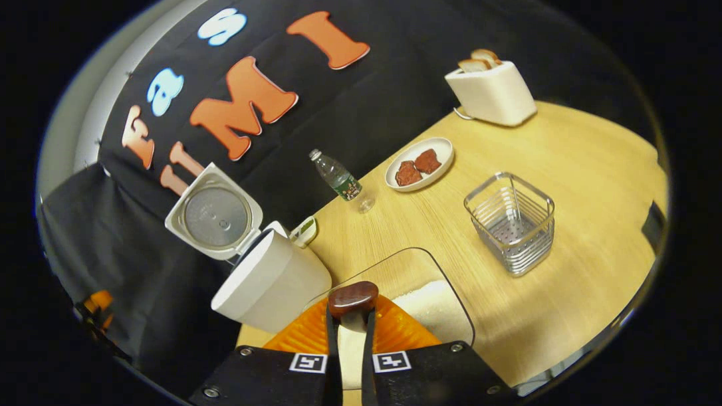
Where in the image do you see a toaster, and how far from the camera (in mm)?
[491, 94], 332 mm

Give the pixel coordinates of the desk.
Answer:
[586,177]

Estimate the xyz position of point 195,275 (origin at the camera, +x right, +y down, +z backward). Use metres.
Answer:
(-0.826, 0.423, -0.772)

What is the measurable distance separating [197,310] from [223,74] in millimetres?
1150

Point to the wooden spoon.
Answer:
(352, 309)

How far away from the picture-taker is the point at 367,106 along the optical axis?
69.8 centimetres

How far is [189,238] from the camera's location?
1.453 feet

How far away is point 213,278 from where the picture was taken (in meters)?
0.853

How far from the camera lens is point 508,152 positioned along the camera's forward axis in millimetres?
349

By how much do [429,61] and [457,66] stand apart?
0.409 feet

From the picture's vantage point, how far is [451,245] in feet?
1.010

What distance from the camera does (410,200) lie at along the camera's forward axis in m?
0.487

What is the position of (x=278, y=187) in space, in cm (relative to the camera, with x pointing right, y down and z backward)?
(-34.0, -7.2, -83.2)

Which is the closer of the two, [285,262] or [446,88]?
[285,262]

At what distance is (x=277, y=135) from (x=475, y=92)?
669mm

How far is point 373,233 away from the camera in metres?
0.483

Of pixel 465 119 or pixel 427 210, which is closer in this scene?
pixel 427 210

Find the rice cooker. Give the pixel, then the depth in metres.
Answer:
(270, 283), 0.312 metres

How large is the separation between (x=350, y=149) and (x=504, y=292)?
72.3cm

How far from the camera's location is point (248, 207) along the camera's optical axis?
1.868 ft

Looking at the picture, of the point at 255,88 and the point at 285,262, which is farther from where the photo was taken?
the point at 255,88

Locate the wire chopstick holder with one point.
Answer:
(510, 222)

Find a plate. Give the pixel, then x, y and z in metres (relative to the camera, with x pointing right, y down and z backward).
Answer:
(420, 163), at (0.161, -0.118, -0.546)
